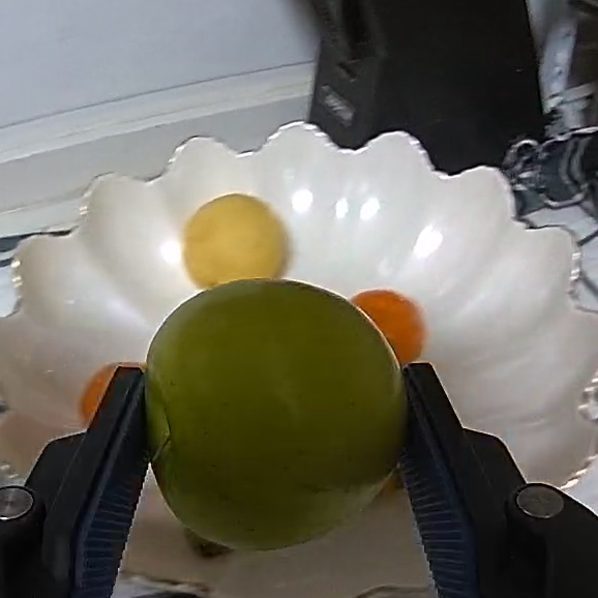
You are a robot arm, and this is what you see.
In the real world, how wide is the green fruit? In millimetres, please. Leave out the unit. Answer: 42
Which is nearer to the camera, would you say: the bowl at (518, 358) or the green fruit? Answer: green fruit
